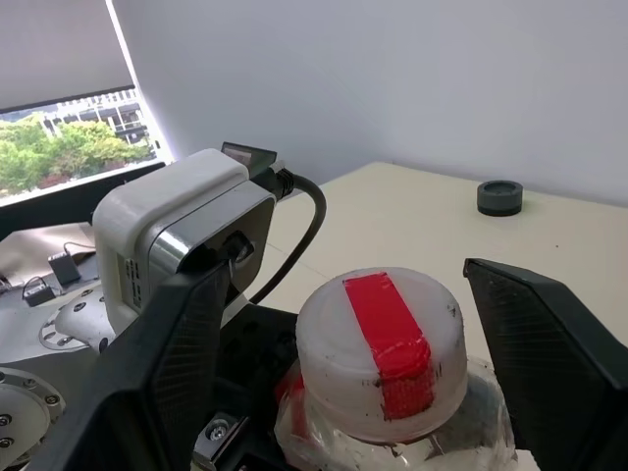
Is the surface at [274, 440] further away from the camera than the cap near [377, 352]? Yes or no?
Yes
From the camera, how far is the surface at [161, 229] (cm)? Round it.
About 10 cm from the camera.
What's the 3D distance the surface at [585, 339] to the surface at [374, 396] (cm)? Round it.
That's roughly 4 cm.
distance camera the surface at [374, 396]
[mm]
Depth: 70 mm.
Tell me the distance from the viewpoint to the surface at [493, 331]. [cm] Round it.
Somewhere near 9 cm.
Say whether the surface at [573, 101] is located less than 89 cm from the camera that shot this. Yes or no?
Yes
